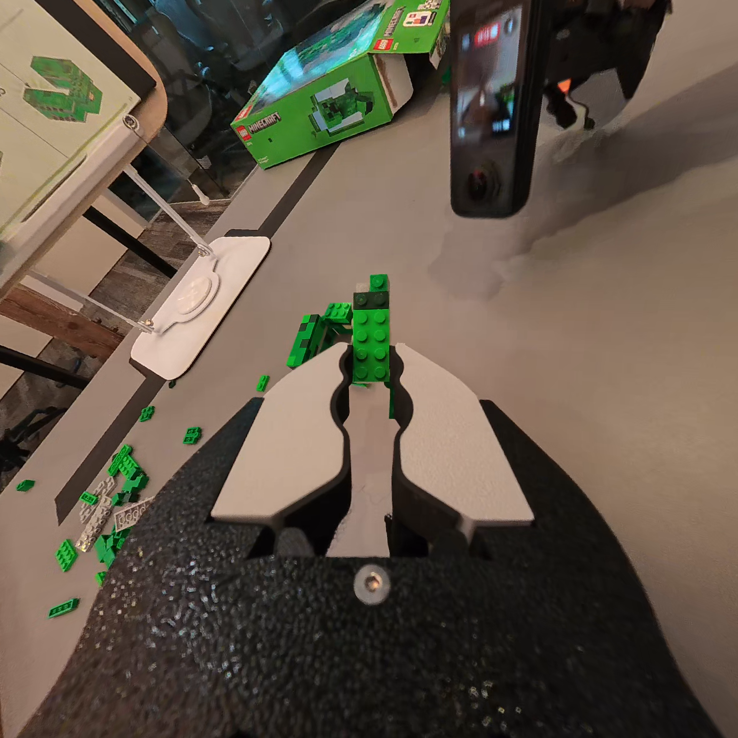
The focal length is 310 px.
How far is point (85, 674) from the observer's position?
43 mm

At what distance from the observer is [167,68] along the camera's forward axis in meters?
2.53

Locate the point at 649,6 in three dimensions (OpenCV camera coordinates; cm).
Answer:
(14.1, -18.2, 15.5)

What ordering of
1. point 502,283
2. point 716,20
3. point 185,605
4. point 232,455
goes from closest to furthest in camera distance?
point 185,605
point 232,455
point 502,283
point 716,20

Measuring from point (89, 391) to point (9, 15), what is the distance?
400 millimetres

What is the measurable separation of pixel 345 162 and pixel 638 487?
47.4cm

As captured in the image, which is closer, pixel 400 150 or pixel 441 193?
pixel 441 193

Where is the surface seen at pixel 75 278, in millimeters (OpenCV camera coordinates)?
(-2702, -830, 2851)

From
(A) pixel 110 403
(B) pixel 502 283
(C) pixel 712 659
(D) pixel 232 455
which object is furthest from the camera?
(A) pixel 110 403

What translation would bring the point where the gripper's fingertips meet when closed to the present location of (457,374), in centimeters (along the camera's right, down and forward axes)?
(6.2, 1.3, 7.1)

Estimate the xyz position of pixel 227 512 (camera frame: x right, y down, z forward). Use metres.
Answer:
(-0.029, 0.029, 0.064)

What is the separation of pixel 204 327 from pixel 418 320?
0.28m

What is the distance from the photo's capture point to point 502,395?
0.642ft

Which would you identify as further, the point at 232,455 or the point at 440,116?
the point at 440,116

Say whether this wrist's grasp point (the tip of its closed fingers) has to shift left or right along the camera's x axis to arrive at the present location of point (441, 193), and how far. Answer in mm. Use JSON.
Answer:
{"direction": "right", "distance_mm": 73}

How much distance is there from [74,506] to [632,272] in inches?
21.88

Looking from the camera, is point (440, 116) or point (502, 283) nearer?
point (502, 283)

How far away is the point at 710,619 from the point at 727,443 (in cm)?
7.4

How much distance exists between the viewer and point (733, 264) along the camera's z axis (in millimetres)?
173

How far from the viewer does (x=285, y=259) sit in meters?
0.39

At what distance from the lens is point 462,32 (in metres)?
0.15

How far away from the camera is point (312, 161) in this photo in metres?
0.48

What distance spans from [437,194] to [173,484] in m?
0.34

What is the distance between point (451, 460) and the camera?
0.247 feet

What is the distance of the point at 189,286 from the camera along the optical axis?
443mm

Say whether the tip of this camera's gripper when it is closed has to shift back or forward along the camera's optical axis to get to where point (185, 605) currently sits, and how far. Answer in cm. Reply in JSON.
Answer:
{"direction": "back", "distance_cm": 9.7}

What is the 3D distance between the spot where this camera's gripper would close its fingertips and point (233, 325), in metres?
0.28
